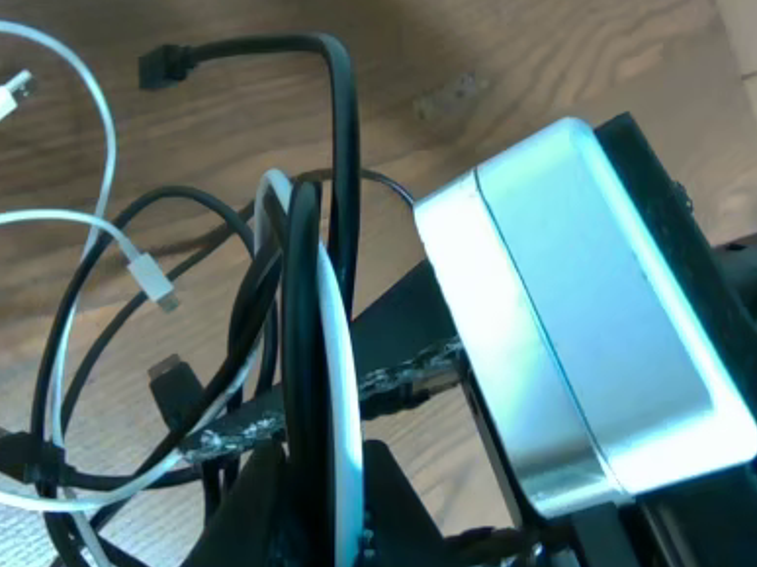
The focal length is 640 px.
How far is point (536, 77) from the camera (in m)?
0.514
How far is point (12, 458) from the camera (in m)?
0.199
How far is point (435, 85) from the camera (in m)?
0.443
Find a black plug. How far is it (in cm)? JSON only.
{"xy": [165, 65], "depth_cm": 32.6}
